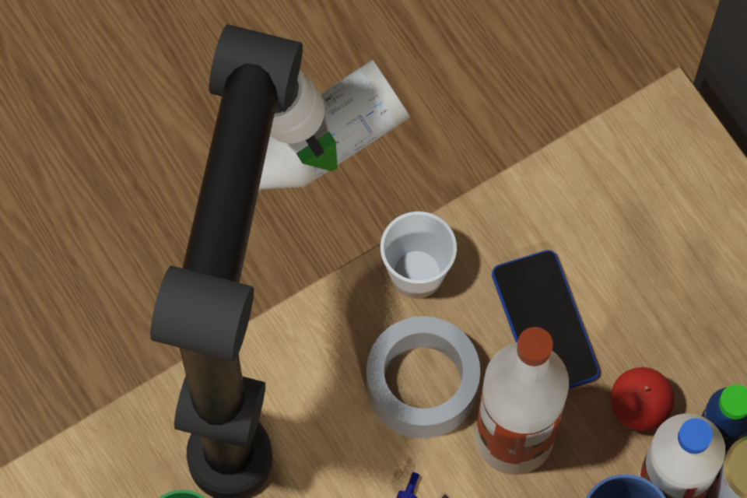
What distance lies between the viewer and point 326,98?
7.856ft

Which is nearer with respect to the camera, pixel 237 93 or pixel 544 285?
pixel 237 93

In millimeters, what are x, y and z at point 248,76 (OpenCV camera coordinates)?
(-107, -147, 2119)

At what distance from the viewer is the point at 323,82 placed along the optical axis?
3400 millimetres

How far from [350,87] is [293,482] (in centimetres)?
38.4

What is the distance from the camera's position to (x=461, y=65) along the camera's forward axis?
3.410 meters

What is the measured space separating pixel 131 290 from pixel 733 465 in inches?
48.11

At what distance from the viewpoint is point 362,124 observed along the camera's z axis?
7.827ft

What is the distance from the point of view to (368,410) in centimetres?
241.5

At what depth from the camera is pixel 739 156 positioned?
2507mm

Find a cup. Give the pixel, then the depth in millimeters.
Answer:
(418, 253), 2466 millimeters

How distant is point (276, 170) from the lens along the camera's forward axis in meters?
2.394

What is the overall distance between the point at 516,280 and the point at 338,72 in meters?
1.009

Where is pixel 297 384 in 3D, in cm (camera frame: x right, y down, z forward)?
(-7.4, 13.2, 242.4)

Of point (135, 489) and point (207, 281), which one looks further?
point (135, 489)

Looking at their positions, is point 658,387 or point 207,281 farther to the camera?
point 658,387

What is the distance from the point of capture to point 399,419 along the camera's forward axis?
2.363 metres

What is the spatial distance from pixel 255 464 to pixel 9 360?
3.206ft
